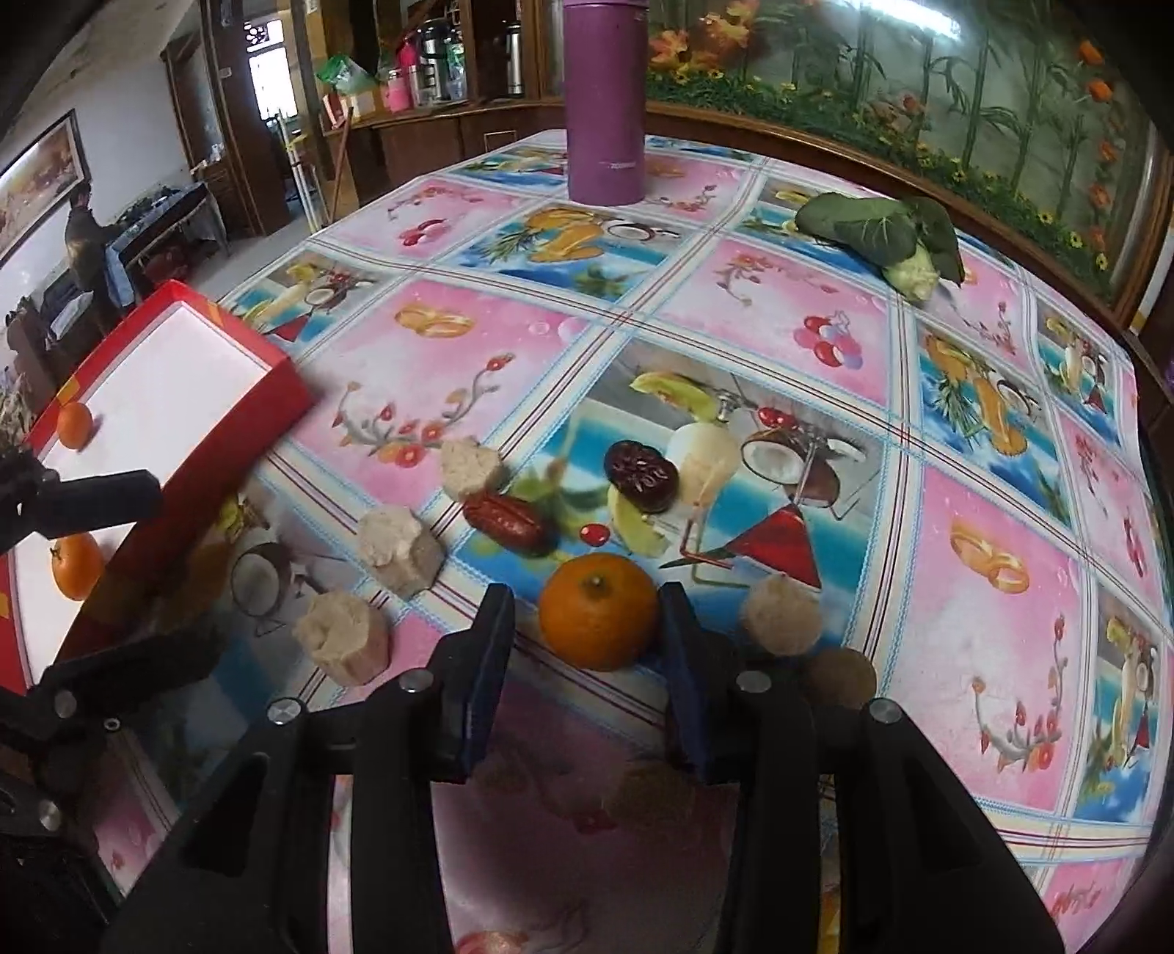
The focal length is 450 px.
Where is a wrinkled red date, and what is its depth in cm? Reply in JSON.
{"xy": [511, 522], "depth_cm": 13.5}
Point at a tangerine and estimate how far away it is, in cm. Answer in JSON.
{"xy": [599, 621], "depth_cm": 10.3}
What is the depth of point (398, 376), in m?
0.195
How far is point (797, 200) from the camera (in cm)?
31.4
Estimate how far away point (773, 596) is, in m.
0.116
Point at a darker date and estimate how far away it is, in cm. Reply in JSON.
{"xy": [640, 475], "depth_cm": 14.1}
